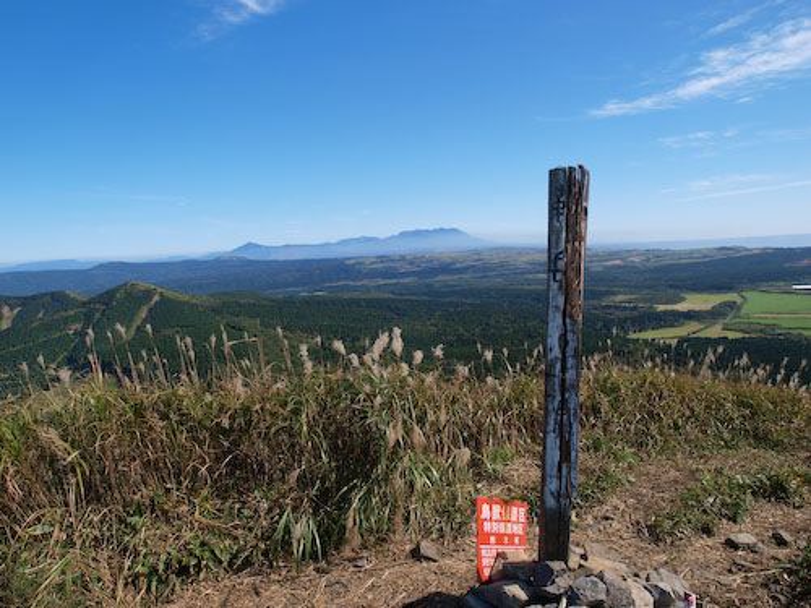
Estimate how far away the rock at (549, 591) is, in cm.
259.0
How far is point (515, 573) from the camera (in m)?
2.92
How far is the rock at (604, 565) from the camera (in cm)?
288.1
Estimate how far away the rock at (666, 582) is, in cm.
288.7
